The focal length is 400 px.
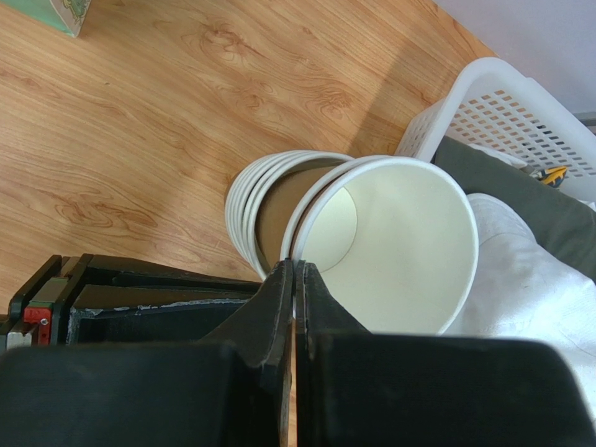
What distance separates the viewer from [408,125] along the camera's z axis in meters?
0.430

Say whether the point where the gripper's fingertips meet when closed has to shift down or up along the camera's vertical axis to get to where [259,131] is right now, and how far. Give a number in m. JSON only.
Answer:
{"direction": "up", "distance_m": 0.104}

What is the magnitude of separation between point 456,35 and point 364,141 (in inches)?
6.21

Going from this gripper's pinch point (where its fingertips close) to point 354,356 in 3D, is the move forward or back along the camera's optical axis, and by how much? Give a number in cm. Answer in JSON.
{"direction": "back", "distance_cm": 11.6}

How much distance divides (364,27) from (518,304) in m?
0.291

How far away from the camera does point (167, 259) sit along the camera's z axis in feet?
1.214

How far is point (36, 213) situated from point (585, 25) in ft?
1.666

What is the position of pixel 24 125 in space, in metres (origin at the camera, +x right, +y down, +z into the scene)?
(-0.219, -0.079, 0.314)

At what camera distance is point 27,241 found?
1.077ft

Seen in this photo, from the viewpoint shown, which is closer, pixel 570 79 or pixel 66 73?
pixel 66 73

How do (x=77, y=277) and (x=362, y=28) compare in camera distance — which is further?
(x=362, y=28)

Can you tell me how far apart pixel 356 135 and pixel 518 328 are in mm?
235

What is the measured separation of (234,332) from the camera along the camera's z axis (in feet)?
0.266

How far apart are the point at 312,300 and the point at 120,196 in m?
0.297

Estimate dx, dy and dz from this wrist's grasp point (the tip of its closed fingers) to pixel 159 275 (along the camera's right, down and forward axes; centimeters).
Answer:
(-5.9, 0.7, 2.7)

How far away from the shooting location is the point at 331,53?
1.275 feet

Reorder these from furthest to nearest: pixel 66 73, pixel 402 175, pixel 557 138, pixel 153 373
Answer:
1. pixel 557 138
2. pixel 66 73
3. pixel 402 175
4. pixel 153 373

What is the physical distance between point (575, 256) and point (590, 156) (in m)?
0.102

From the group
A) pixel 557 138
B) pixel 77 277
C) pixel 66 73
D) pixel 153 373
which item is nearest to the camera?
pixel 153 373

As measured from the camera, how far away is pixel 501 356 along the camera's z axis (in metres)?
0.033

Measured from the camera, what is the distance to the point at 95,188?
0.339 meters

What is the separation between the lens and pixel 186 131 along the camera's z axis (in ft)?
1.168

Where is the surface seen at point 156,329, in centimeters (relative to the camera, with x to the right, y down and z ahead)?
(-5.5, 4.1, 15.6)

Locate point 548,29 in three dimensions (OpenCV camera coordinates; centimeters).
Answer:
(24.1, -18.6, 38.3)

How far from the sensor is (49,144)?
322 millimetres

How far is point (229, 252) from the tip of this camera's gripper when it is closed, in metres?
0.249
